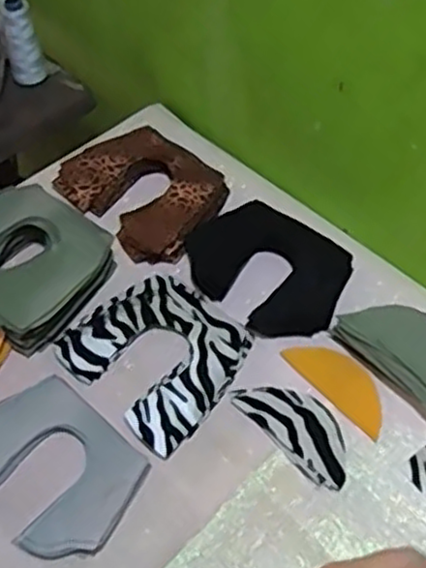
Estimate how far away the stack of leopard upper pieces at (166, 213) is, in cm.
80.0
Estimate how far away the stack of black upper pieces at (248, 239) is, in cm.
73.4
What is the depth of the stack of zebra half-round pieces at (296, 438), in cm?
62.9
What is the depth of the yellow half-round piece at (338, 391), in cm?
66.4
